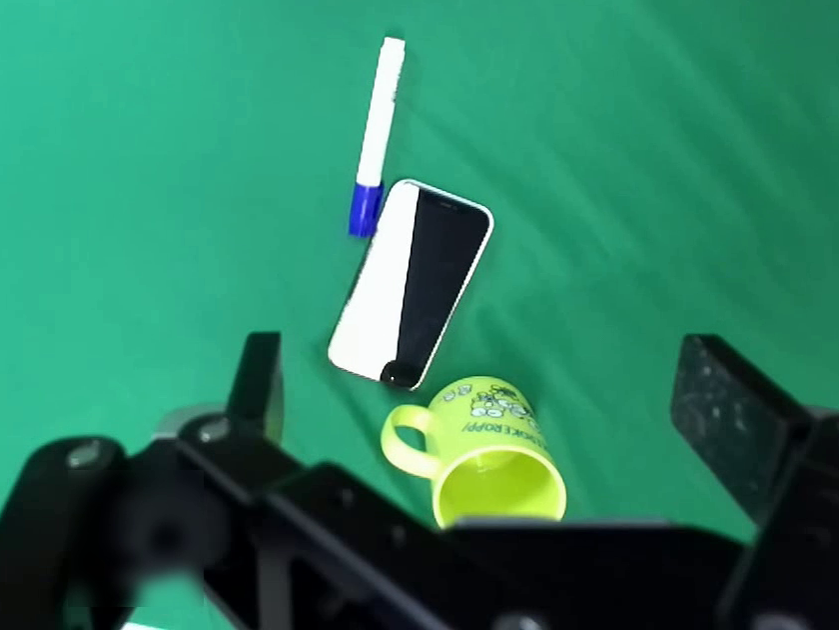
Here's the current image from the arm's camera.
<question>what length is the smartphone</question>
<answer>around 0.150 metres</answer>
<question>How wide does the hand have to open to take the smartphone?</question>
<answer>around 0.073 metres</answer>
